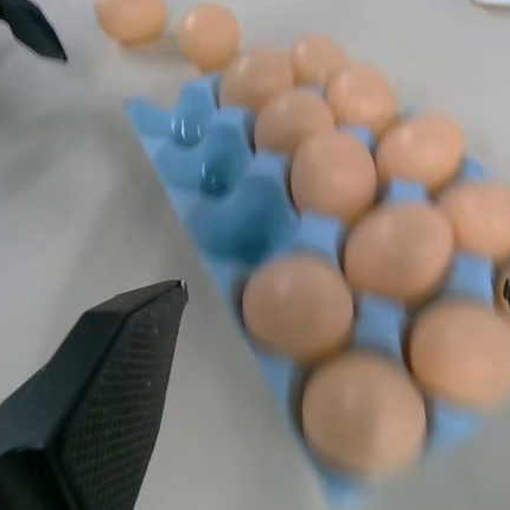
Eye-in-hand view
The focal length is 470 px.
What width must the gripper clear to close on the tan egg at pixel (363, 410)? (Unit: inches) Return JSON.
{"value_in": 1.6}
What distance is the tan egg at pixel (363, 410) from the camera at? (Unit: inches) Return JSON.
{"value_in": 5.8}
